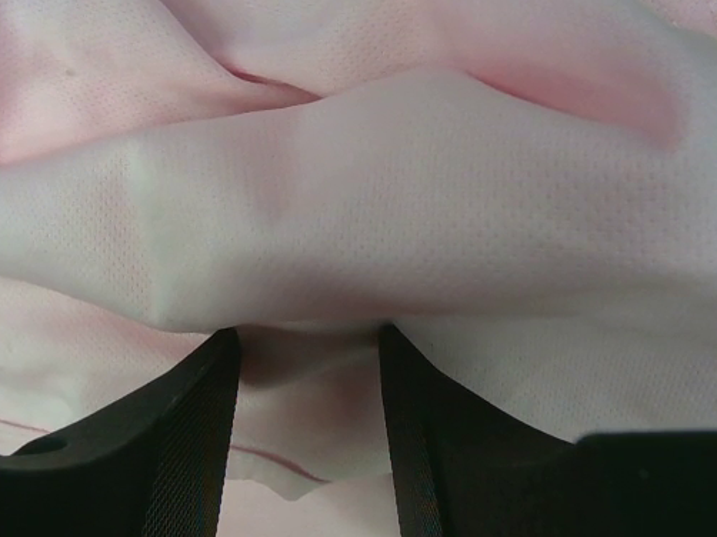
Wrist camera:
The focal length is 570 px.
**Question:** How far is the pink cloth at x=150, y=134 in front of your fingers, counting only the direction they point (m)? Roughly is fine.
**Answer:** 0.02m

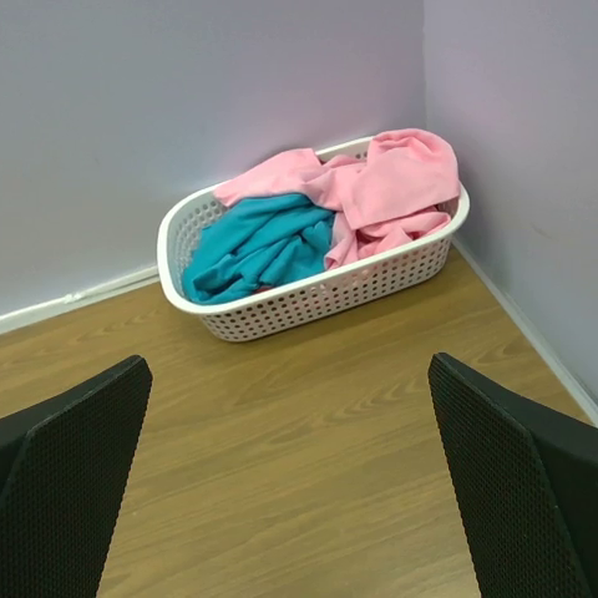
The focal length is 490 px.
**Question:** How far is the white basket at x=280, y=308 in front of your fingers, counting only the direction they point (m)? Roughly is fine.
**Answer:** 0.25m

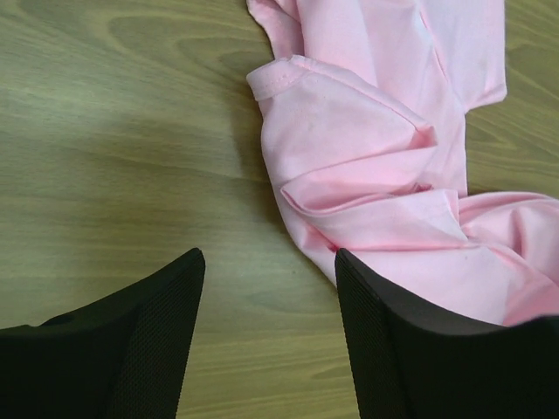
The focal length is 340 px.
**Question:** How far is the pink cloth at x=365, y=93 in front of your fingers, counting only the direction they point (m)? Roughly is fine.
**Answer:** 0.09m

